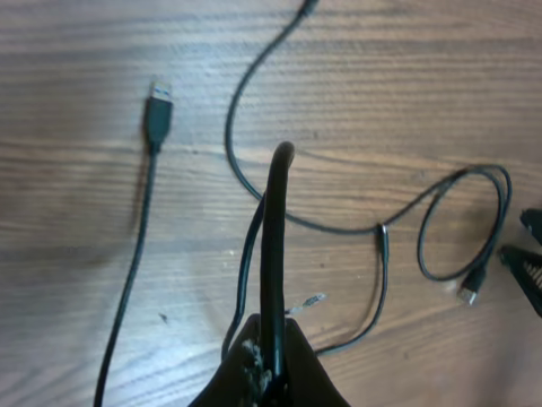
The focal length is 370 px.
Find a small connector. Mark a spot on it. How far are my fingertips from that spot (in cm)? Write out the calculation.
Where the fingertips would meet: pixel (273, 334), depth ≈ 9.5 cm
Small connector: pixel (468, 293), depth ≈ 40.0 cm
Forward = object depth - fingertip depth = 40.0 - 9.5 = 30.5 cm
Right of the fingertips ≈ 21.0 cm
Down from the fingertips ≈ 6.4 cm
Distance = √(forward² + right² + down²) = √(30.5² + 21.0² + 6.4²) = 37.6 cm
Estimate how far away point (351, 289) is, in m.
0.349
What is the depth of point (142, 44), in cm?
23.8
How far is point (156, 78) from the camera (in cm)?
24.6
